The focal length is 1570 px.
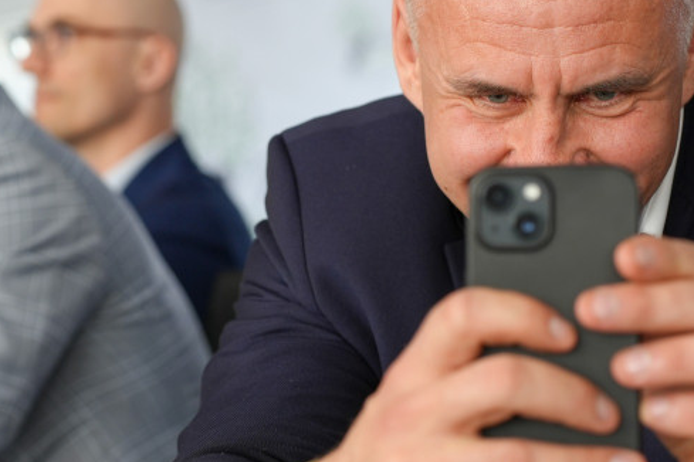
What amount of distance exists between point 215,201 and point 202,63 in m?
4.99

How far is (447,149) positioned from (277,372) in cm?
23

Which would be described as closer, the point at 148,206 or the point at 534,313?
the point at 534,313

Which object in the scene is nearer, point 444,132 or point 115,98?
point 444,132

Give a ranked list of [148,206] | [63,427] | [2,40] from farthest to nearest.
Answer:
[2,40], [148,206], [63,427]

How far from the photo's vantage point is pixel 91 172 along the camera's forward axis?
2.25 m

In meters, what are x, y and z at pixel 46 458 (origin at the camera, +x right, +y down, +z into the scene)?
(-0.40, 0.30, 2.04)

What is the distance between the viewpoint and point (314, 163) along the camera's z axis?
1.44m

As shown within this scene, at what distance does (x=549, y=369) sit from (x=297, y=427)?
47 centimetres

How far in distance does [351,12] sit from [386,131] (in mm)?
7627

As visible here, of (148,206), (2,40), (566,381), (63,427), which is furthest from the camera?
(2,40)

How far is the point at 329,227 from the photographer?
1.39m

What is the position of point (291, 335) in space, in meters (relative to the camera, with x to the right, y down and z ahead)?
(-0.05, 0.09, 1.37)

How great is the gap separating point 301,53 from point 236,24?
441 millimetres

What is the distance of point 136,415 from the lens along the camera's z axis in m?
2.10

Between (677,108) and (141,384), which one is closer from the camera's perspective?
(677,108)

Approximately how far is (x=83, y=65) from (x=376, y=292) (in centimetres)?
273

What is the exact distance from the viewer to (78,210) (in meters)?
2.08

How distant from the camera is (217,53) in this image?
844 cm

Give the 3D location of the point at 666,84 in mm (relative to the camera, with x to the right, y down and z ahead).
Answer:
(245, -113, 1229)

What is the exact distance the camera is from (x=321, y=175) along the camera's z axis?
1.43 metres

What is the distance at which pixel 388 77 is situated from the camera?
9.15 meters

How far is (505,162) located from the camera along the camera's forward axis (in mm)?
1226
